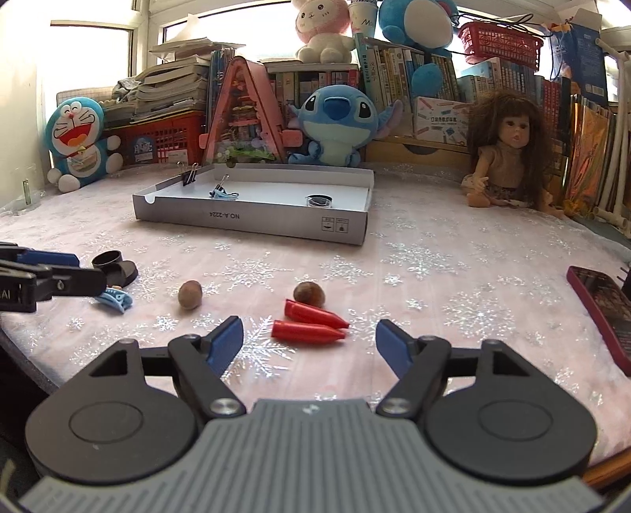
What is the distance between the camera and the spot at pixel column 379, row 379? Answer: It's about 151 mm away.
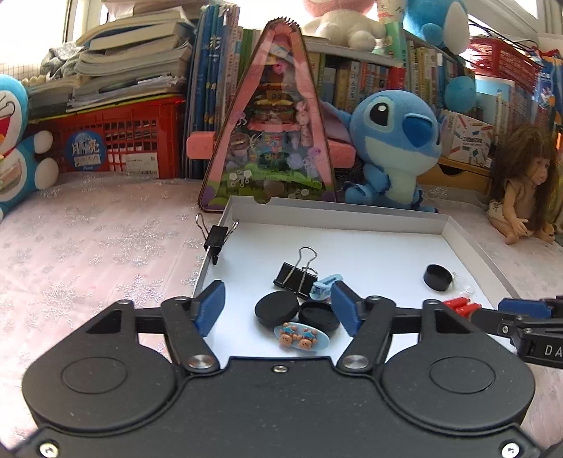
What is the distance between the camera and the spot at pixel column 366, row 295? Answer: It's about 225 mm away.
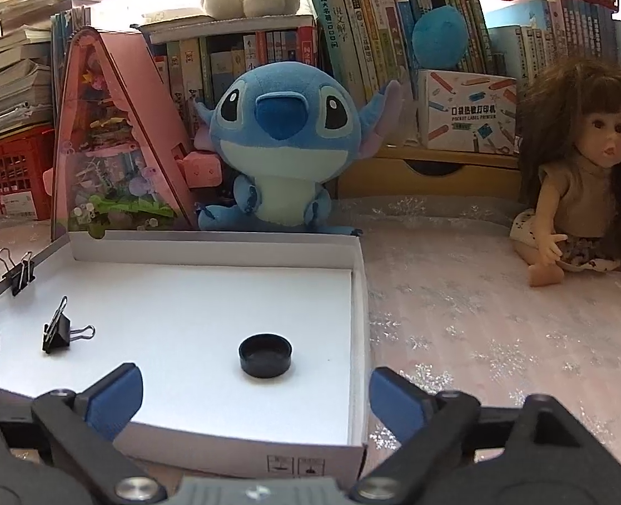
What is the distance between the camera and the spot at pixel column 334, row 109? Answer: It's about 372 mm away.
